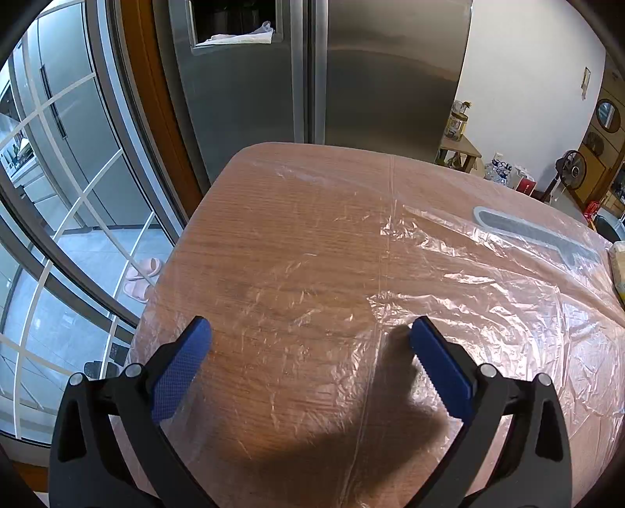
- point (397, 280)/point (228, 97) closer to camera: point (397, 280)
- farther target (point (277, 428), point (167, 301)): point (167, 301)
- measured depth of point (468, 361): 0.070 m
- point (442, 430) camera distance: 0.079 m
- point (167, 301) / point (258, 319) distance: 0.056 m
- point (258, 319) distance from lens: 0.114 m
